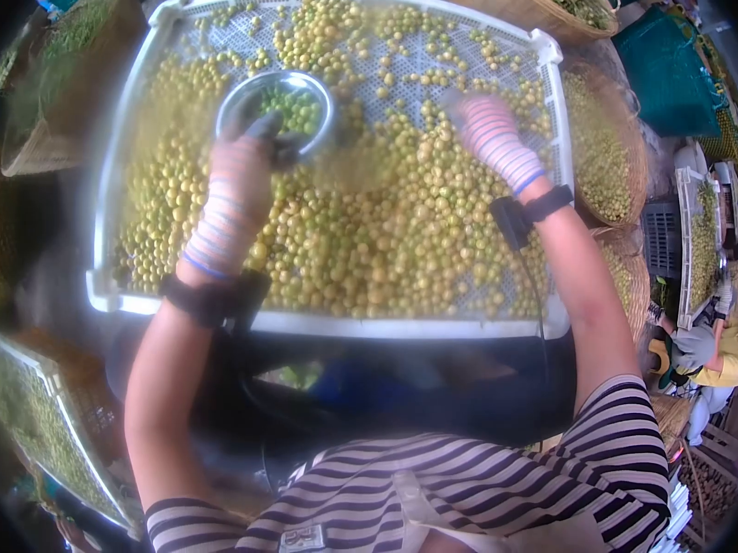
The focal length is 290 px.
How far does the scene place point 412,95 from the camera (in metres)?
0.371

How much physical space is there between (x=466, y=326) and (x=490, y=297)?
69 millimetres

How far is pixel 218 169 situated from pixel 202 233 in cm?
5.2

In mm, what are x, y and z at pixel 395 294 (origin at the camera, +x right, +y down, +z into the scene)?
(36, 24, 384)

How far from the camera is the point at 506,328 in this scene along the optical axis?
0.392 metres

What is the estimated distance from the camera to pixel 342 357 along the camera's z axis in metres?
0.492

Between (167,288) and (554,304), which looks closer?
(167,288)

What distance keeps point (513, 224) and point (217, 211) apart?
0.314 metres

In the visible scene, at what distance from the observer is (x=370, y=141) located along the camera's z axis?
364 mm

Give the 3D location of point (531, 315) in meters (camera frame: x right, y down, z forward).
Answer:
(0.276, 0.067, 0.424)

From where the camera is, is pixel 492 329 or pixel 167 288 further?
pixel 492 329

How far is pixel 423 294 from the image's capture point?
1.290 feet

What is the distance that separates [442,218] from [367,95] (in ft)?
0.718

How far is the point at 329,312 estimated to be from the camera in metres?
0.368

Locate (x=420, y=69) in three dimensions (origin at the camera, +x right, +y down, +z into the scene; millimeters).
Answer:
(83, -336, 366)

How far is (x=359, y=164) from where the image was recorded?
36.6 cm

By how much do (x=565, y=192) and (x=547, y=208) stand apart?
32mm

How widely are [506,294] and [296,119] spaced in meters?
0.407

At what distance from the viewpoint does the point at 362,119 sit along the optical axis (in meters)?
0.357

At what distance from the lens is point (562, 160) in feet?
1.240
